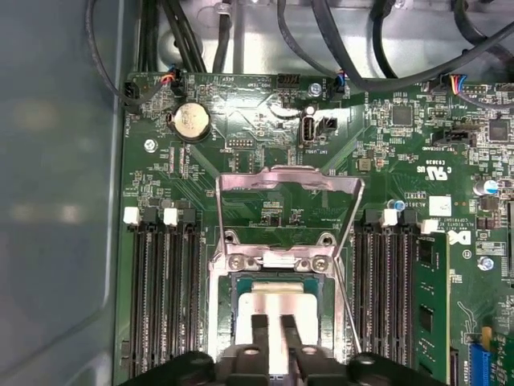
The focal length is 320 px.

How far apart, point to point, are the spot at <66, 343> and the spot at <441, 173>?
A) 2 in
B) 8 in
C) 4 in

B

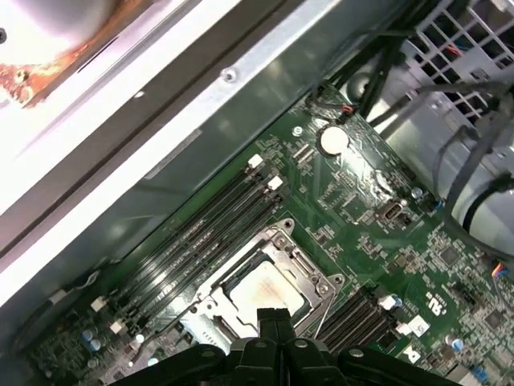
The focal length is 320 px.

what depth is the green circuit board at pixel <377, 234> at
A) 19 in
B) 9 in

B

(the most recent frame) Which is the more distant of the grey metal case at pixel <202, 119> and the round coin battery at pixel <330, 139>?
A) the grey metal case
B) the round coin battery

B

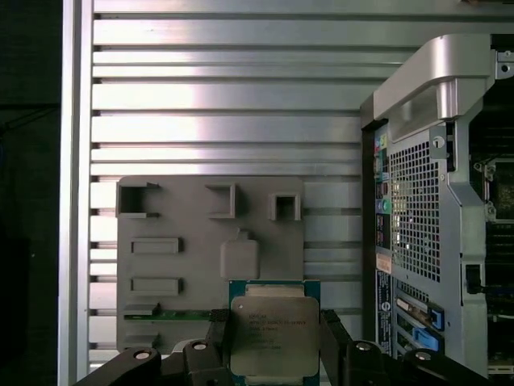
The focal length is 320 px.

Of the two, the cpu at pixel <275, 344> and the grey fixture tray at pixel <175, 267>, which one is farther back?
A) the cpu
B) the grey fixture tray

B

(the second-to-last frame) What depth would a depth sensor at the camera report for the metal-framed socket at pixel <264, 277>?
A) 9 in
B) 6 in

A

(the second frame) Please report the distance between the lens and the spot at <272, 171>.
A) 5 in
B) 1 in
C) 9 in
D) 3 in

C

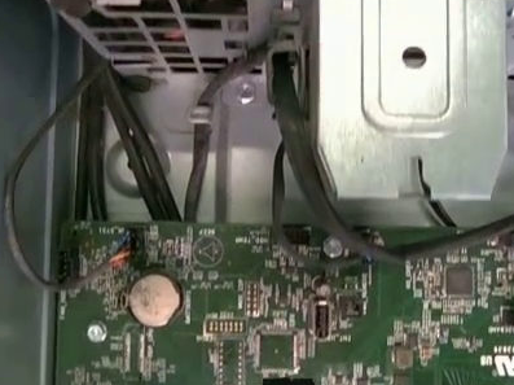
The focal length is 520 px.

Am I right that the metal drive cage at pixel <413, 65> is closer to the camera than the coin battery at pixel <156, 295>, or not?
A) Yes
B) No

A

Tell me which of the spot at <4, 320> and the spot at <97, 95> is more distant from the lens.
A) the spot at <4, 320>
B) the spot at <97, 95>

B

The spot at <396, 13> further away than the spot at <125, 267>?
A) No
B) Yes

A

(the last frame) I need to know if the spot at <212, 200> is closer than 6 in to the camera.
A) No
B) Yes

A

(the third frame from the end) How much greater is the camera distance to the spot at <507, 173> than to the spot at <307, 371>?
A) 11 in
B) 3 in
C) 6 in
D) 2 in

C

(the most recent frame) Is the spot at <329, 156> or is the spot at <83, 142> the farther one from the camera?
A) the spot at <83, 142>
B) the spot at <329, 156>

A

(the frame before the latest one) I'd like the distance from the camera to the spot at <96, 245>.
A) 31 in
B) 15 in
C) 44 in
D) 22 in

B

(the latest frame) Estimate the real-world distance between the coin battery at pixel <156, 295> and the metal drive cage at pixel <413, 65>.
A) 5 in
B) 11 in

A

